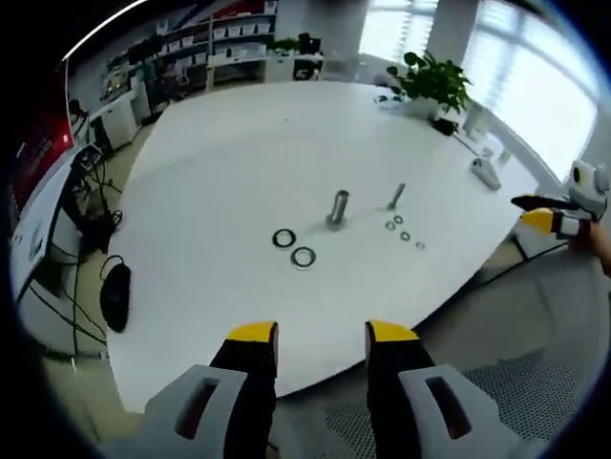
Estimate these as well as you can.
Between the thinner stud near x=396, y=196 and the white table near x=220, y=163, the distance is 37 centimeters.
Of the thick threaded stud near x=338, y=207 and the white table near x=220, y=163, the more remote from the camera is the white table.
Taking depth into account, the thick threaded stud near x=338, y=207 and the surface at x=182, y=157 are 41 centimeters apart.
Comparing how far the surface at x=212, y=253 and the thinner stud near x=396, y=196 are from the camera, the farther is the thinner stud near x=396, y=196.
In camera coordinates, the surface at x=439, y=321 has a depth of 25 centimeters.
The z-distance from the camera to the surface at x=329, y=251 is 29 centimeters.
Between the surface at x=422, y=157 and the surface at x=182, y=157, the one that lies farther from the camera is the surface at x=422, y=157.
